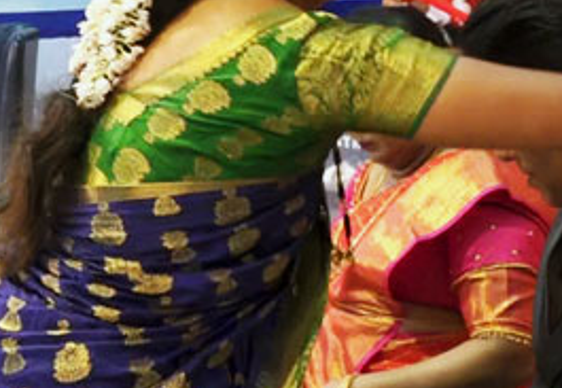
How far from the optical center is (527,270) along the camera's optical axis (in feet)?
6.23

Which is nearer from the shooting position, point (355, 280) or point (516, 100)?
point (516, 100)

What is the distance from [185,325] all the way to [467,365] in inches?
19.9

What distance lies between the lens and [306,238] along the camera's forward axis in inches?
62.4

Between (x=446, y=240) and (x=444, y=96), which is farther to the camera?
(x=446, y=240)

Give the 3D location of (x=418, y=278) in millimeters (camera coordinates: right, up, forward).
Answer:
(182, -112, 1992)

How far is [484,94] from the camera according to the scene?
49.5 inches

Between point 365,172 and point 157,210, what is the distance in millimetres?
794

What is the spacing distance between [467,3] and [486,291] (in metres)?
3.56

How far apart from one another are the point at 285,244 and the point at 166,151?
0.17 m

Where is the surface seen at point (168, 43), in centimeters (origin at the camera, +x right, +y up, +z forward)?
(-11, 15, 150)

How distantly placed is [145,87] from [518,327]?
655 millimetres

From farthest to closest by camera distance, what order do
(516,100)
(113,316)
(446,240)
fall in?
(446,240) > (113,316) > (516,100)

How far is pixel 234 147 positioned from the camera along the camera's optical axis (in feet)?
4.65

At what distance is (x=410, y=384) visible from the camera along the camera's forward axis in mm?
1907

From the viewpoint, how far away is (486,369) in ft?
6.20

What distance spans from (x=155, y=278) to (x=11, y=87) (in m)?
3.33

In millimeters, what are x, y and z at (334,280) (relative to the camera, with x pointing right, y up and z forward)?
(74, -120, 2089)

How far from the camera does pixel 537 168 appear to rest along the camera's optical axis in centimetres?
150

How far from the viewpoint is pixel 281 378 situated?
1607 millimetres

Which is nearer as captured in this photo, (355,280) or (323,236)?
(323,236)

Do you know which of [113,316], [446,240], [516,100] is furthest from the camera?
[446,240]

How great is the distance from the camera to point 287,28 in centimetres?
138
